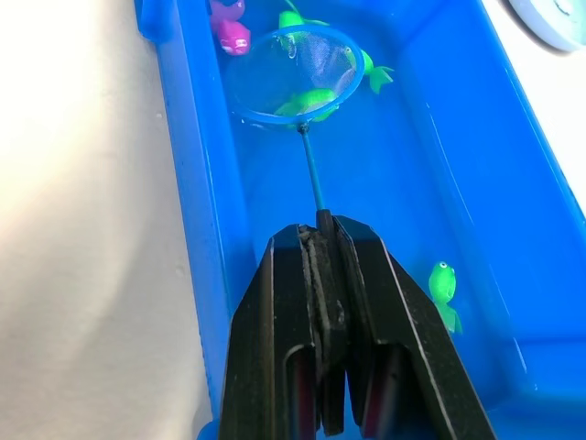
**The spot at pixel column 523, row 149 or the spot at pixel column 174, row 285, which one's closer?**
the spot at pixel column 174, row 285

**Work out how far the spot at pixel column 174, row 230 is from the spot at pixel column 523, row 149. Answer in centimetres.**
19.5 centimetres

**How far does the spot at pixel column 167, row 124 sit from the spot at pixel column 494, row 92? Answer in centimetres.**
19.0 centimetres

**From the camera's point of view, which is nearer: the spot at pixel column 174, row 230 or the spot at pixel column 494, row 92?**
the spot at pixel column 174, row 230

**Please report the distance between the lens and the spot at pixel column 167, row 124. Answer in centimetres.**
18.7 centimetres

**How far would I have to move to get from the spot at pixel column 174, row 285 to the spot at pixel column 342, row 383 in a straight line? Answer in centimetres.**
11.7 centimetres

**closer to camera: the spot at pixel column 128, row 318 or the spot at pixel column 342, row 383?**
the spot at pixel column 342, row 383

